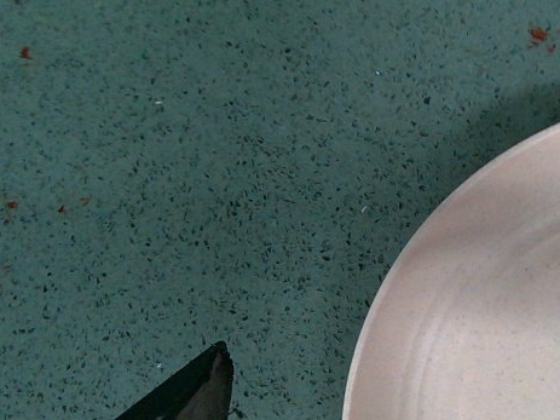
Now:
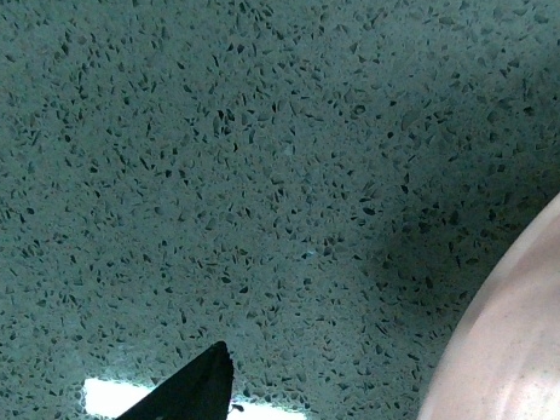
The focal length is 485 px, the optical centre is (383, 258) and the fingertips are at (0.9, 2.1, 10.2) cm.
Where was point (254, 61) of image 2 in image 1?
[252, 169]
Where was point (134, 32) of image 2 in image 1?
[179, 157]
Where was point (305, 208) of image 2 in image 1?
[285, 259]
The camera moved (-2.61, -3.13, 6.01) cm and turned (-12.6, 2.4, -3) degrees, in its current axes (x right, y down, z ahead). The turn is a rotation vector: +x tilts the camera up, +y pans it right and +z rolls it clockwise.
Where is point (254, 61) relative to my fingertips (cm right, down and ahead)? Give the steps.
In image 1: (252, 169)
Lens distortion: small
With the camera's turn undone = (252, 169) rotated by (12.6, -2.4, 3) degrees = (228, 42)
Disparity in x = 228 - 254 = -26 px
Pixels from centre = 228 - 383 = -155 px
Depth = (focal length * move right - pixels from centre * move ahead) / disparity = (485 * (-2.61) - (-155) * 6.01) / (-26) = (-1265.85 - (-931.55)) / (-26) = -334.3 / (-26) = 12.9 cm
Right of the camera = (x - centre x) * depth / focal length = (254 - 383) * 12.9 / 485 = -3.4 cm
Down from the camera = (y - centre y) * depth / focal length = (61 - 258) * 12.9 / 485 = -5.2 cm
From the fingertips = (right, down, depth) - fingertips = (-3.4, -5.2, 12.9) - (0.9, 2.1, 10.2) = (-4.3, -7.3, 2.7) cm
Between the fingers? no
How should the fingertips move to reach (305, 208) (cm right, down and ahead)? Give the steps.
In image 1: (285, 259)
Lens distortion: small
With the camera's turn undone = (285, 259) rotated by (12.6, -2.4, 3) degrees = (264, 144)
Disparity in y = 144 - 208 = -64 px
Pixels from centre = 144 - 258 = -114 px
Depth = (focal length * move down - pixels from centre * move ahead) / disparity = (485 * (-3.13) - (-114) * 6.01) / (-64) = (-1518.05 - (-685.14)) / (-64) = -832.91 / (-64) = 13.0 cm
Right of the camera = (x - centre x) * depth / focal length = (305 - 383) * 13.0 / 485 = -2.1 cm
Down from the camera = (y - centre y) * depth / focal length = (208 - 258) * 13.0 / 485 = -1.3 cm
From the fingertips = (right, down, depth) - fingertips = (-2.1, -1.3, 13.0) - (0.9, 2.1, 10.2) = (-3.0, -3.4, 2.8) cm
Between the fingers? no
